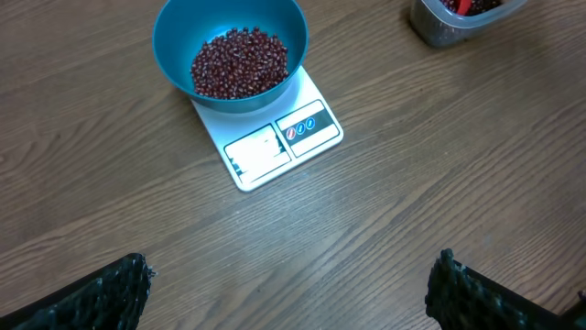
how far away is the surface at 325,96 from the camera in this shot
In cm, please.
41.8 cm.

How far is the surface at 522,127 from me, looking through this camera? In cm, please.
41.8 cm.

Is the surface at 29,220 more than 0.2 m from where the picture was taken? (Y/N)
Y.

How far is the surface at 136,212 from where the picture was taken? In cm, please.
35.8 cm.

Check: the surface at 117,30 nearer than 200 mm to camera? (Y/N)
N.

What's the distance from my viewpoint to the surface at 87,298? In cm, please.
6.9 cm.

